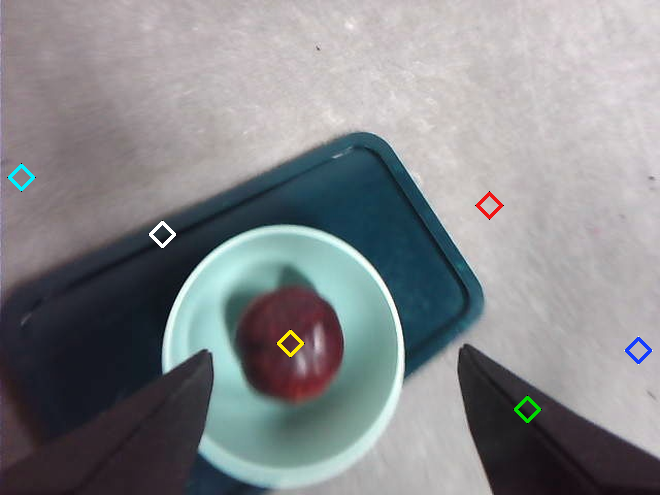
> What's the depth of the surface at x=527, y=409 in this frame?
about 8.7 centimetres
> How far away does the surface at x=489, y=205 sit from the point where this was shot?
about 36.8 centimetres
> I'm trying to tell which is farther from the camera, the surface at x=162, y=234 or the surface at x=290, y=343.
the surface at x=162, y=234
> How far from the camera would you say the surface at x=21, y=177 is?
about 27.1 centimetres
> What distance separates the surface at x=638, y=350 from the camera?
about 37.4 centimetres
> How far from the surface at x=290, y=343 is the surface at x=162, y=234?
about 10.9 centimetres
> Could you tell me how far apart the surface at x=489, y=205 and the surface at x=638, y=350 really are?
about 16.6 centimetres
